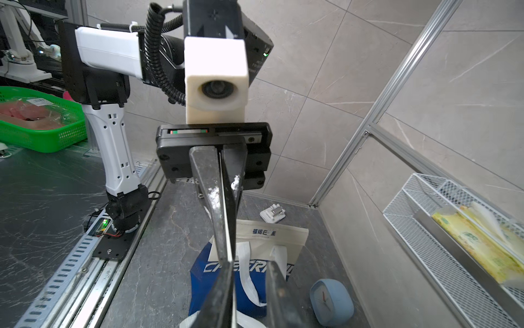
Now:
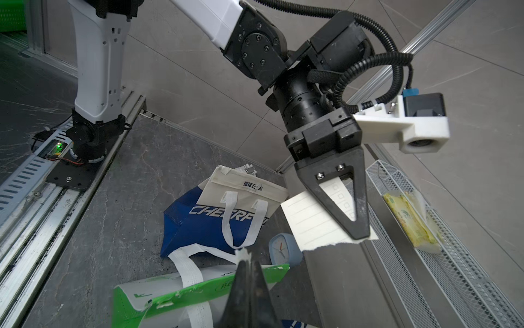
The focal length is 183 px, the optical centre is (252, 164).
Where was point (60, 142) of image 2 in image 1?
[105, 219]
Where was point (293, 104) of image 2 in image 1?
moved
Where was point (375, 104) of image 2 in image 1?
moved
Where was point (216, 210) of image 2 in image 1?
[232, 265]
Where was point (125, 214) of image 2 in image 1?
[155, 278]
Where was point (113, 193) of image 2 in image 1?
[146, 258]
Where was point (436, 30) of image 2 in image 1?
[442, 21]
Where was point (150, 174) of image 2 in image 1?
[178, 234]
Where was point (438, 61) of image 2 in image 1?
[456, 49]
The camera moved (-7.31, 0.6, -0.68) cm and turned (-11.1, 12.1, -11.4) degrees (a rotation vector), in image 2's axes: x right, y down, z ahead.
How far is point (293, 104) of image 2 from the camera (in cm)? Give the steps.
Match in image 1: it moved, so can't triangulate
Depth ≈ 20.6 cm
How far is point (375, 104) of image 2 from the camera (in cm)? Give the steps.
Match in image 1: it moved, so can't triangulate
Depth ≈ 18.0 cm
